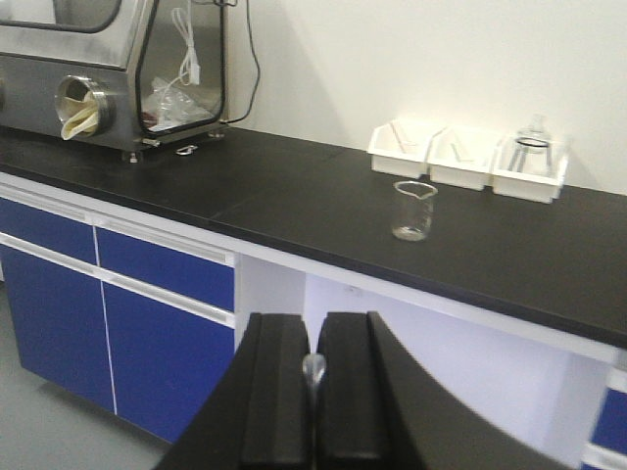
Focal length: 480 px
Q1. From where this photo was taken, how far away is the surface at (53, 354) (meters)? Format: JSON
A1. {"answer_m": 1.392}

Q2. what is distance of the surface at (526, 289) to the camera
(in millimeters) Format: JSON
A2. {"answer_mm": 765}

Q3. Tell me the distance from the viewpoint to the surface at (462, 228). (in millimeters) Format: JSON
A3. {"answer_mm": 980}

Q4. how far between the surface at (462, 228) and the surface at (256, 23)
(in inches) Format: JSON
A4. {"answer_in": 39.4}

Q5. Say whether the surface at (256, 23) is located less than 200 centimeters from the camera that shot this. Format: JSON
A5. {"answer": true}

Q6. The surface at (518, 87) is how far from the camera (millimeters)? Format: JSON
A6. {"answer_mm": 1298}

